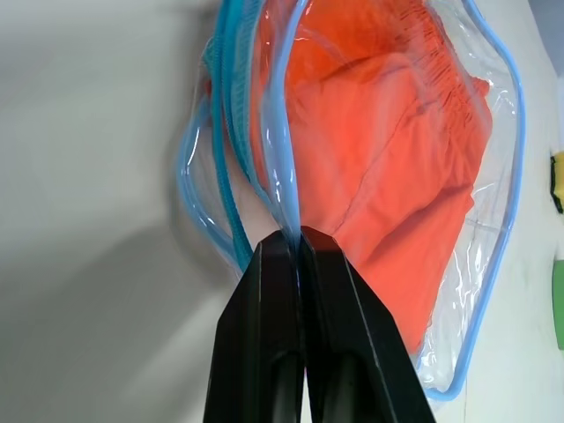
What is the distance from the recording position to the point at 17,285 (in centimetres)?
8.0

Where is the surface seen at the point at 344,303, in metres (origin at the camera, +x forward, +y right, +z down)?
(0.065, 0.013, 0.017)

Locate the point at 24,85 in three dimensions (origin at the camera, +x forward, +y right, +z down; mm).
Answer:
(86, -63, -31)

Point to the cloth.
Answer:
(388, 166)

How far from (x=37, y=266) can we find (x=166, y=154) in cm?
4.6

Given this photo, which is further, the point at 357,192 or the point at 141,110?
the point at 357,192

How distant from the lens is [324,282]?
6.9 cm

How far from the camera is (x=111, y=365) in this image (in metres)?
0.090

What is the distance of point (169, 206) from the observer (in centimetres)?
10.9

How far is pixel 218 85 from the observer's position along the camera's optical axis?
0.108 meters

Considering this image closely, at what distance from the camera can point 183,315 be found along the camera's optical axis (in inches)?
4.12

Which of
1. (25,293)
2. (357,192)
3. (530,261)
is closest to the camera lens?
(25,293)

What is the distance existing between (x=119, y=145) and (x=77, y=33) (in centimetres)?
3.3

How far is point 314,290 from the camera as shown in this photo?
69mm

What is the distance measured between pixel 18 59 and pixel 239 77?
57 millimetres

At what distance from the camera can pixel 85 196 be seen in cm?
9.2

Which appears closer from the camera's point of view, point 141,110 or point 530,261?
point 141,110
